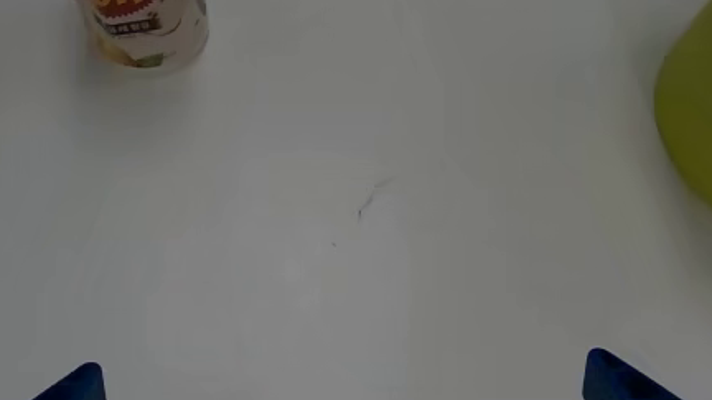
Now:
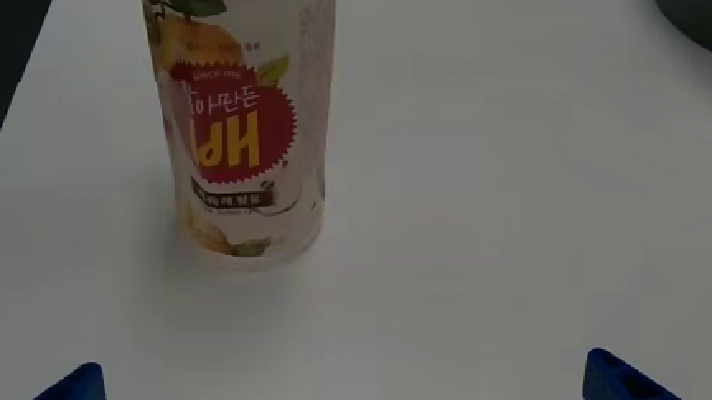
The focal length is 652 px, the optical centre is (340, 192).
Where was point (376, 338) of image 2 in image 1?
[254, 121]
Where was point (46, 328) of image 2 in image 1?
[4, 137]
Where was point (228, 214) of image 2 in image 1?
[127, 38]
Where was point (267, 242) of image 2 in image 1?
[162, 56]
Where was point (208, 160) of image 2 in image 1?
[101, 1]
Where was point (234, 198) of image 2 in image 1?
[129, 26]
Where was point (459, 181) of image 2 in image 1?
out of view
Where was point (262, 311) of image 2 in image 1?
[167, 109]
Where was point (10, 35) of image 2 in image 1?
out of view
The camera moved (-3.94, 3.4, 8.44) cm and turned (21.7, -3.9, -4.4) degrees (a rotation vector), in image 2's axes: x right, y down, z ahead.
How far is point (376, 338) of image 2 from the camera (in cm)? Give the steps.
Match in image 1: (254, 121)
Lens distortion: small
Corrected for the turn = (254, 121) rotated by (-21.7, 3.9, 4.4) degrees = (294, 367)
Disparity in x = 294 - 376 = -82 px
Pixels from centre = 294 - 340 = -46 px
Depth = (focal length · move right - pixels from centre · move ahead) / disparity = (652 · (-3.94) - (-46) · 8.44) / (-82) = (-2568.88 - (-388.24)) / (-82) = -2180.64 / (-82) = 26.6 cm
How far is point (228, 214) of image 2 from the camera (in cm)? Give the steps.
Match in image 1: (127, 38)
Lens distortion: small
Corrected for the turn = (127, 38) rotated by (-21.7, 3.9, 4.4) degrees = (182, 275)
Disparity in y = 275 - 214 = 61 px
Pixels from centre = 275 - 192 = 83 px
Depth = (focal length · move down - pixels from centre · move ahead) / disparity = (652 · 3.4 - 83 · 8.44) / 61 = (2216.8 - 700.52) / 61 = 1516.28 / 61 = 24.9 cm
